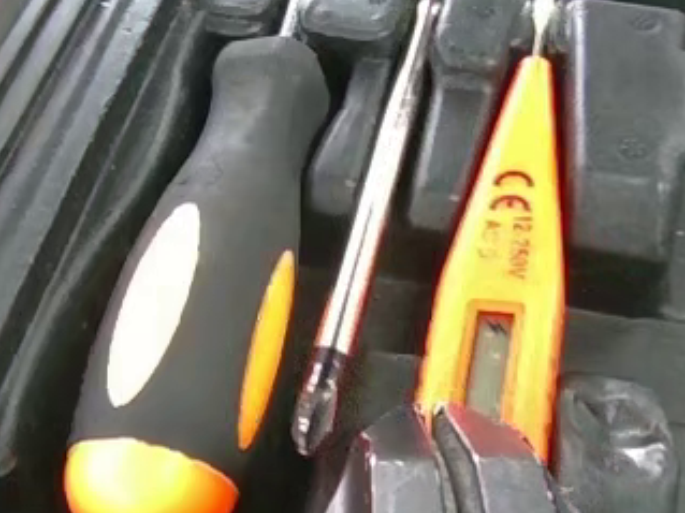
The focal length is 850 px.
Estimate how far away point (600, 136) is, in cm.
13.0
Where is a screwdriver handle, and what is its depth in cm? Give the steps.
Position in the image: (181, 333)
Edges: (125, 269), (289, 321)
Span in pixels = sqrt((289 - 125)^2 + (321 - 269)^2) = 172 px
True span ≈ 2.3 cm
Distance = focal length * true span / span in pixels = 850 * 2.3 / 172 = 11.4 cm
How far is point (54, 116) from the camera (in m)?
0.13
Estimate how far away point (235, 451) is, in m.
0.11
